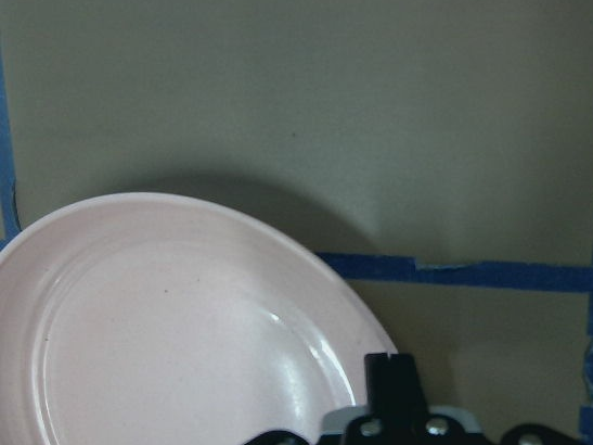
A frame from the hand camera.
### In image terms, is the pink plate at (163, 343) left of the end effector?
Yes

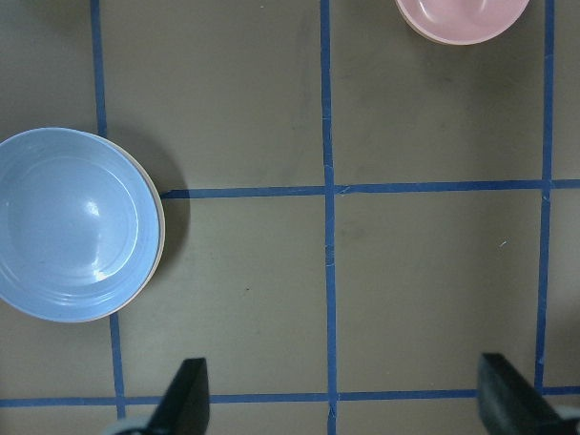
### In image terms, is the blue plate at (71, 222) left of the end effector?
Yes

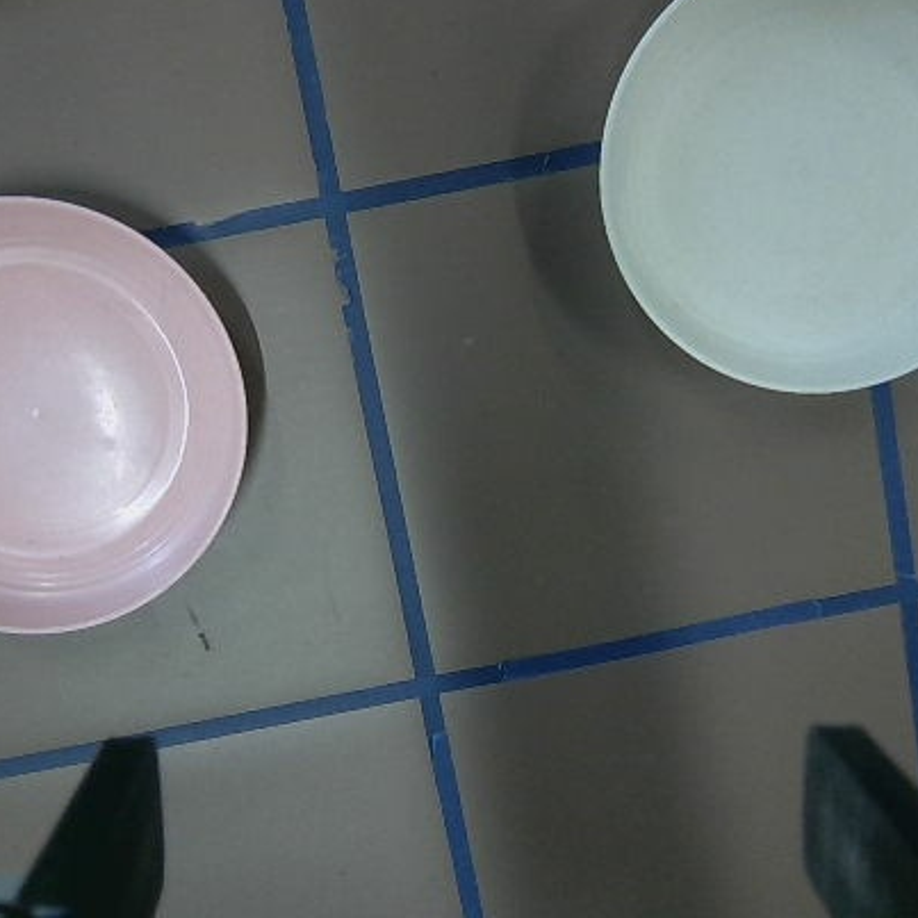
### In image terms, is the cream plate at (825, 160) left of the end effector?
No

